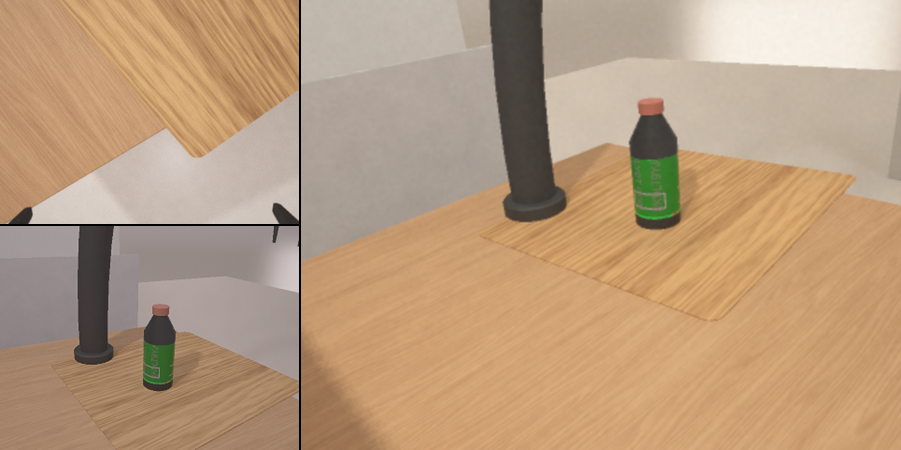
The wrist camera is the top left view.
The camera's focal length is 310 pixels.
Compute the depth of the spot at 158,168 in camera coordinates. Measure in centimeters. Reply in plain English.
The depth of the spot at 158,168 is 125.0 centimeters.
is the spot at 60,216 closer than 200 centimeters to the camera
yep
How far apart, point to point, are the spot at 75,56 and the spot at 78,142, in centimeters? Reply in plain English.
From the spot at 75,56 to the spot at 78,142 it is 10.9 centimeters.
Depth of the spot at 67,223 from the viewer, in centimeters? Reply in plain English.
The estimated depth of the spot at 67,223 from the camera is 134.1 centimeters.
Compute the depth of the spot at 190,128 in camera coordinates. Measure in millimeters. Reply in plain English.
The camera is separated from the spot at 190,128 by 389 millimeters.
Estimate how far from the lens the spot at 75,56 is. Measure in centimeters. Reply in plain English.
From where the picture was taken, the spot at 75,56 is about 36.2 centimeters away.
